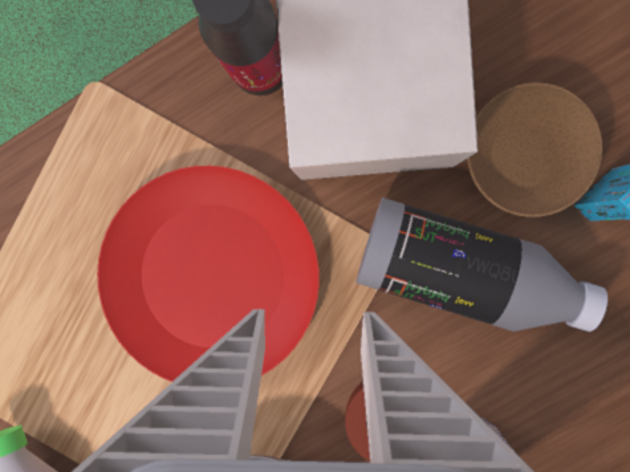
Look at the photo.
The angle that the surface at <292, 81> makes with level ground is 0 degrees.
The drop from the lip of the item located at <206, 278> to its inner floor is 16 mm.
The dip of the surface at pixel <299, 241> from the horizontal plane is 33 degrees.
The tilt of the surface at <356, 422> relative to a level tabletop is 0 degrees.
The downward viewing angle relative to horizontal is 86 degrees.
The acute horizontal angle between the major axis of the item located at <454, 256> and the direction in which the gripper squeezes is 15 degrees.
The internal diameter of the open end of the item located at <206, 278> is 153 mm.
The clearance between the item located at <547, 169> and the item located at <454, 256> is 15 mm.
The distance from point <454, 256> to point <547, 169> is 108 mm.
